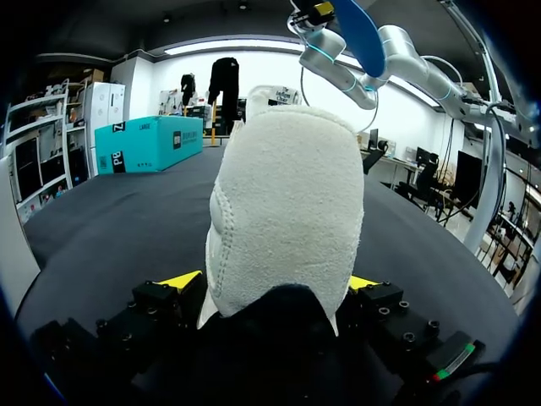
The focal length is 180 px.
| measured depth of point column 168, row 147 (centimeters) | 44.6 |
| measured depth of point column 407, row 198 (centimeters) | 256.6 |
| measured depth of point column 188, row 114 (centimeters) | 242.0 |
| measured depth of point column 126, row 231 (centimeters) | 17.0 |
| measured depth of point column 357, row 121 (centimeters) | 291.2 |
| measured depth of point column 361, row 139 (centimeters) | 278.9 |
